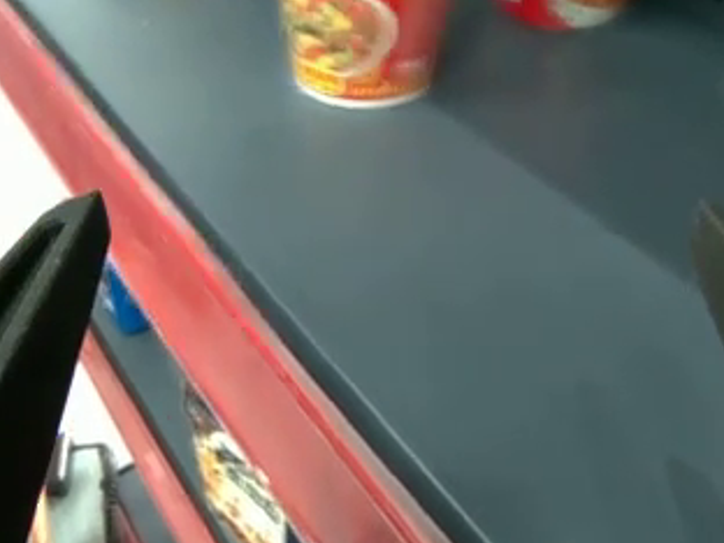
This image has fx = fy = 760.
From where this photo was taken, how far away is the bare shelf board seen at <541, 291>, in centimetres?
30.2
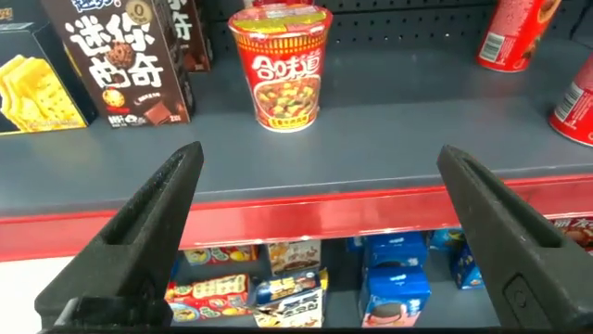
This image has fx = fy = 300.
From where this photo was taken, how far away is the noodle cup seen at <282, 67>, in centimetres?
26.2
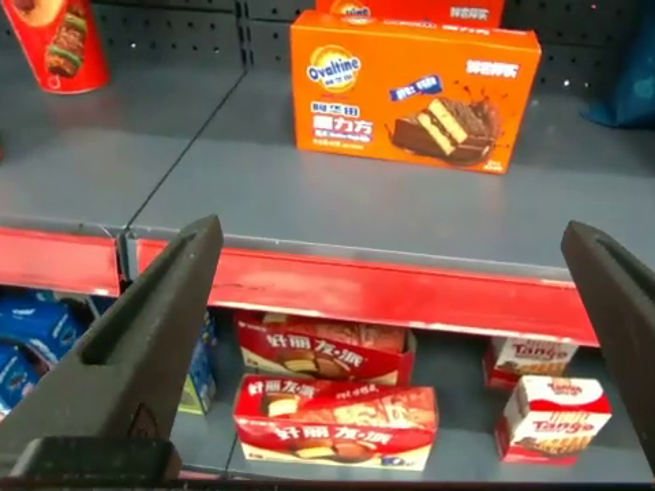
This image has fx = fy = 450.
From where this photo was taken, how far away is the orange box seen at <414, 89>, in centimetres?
31.9
